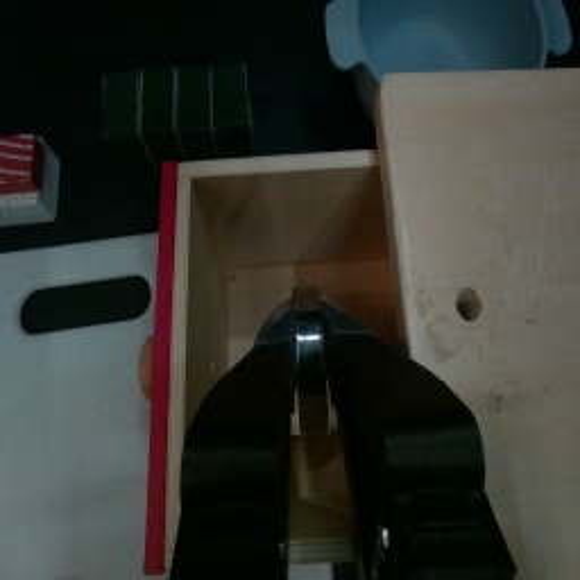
i need the depth for the small red toy
Give it in centimeters. Write 'none' for anything that's not in the picture.
Answer:
Approx. 22.1 cm
